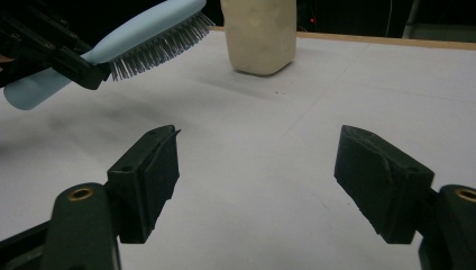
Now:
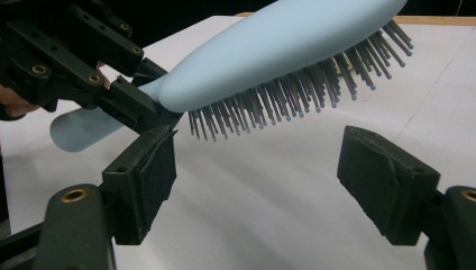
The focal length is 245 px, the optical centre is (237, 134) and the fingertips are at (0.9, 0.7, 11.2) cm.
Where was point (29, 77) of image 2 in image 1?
[10, 39]
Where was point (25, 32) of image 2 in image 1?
[3, 16]
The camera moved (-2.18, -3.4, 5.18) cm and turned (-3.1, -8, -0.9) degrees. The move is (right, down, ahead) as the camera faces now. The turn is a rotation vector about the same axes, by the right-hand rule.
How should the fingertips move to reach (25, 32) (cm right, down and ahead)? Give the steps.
Match in image 1: (3, 16)
Lens distortion: small
With the camera's turn undone = (3, 16) rotated by (3.1, 8, 0.9) degrees = (58, 10)
Parallax in x = 58 - 25 = 33 px
Pixels from centre = 58 - 237 = -179 px
Depth = (focal length · move right - pixels from centre · move ahead) / parallax = (245 · (-2.18) - (-179) · 5.18) / 33 = (-534.1 - (-927.22)) / 33 = 393.12 / 33 = 11.9 cm
Right of the camera = (x - centre x) · depth / focal length = (25 - 237) · 11.9 / 245 = -10.3 cm
Down from the camera = (y - centre y) · depth / focal length = (32 - 134) · 11.9 / 245 = -5.0 cm
Offset = (right, down, depth) - fingertips = (-10.3, -5.0, 11.9) - (0.9, 0.7, 11.2) = (-11.2, -5.7, 0.7) cm
Between the fingers? no
